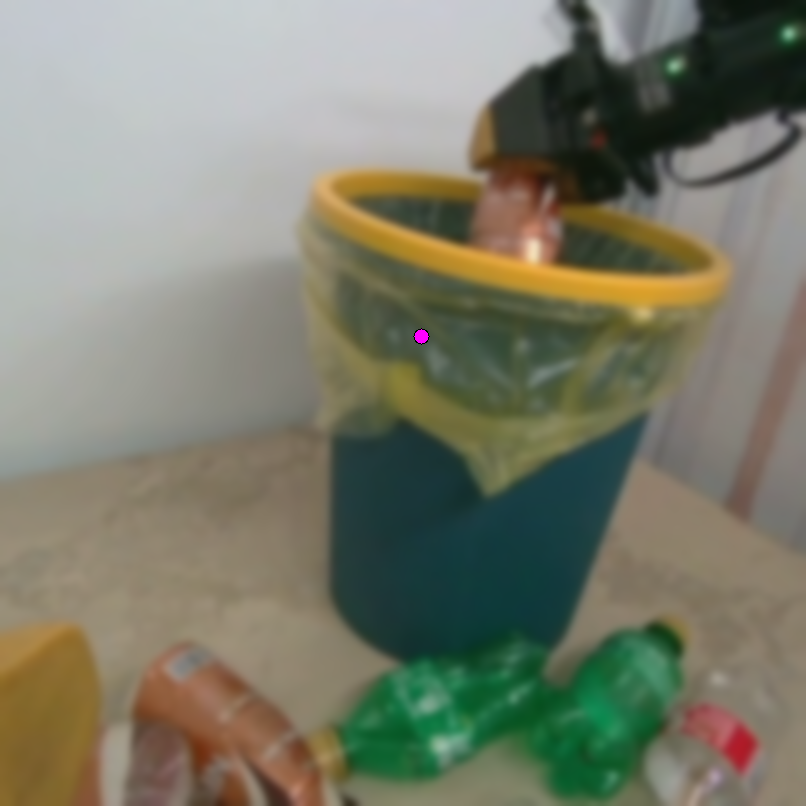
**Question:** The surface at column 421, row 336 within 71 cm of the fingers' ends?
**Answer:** Yes

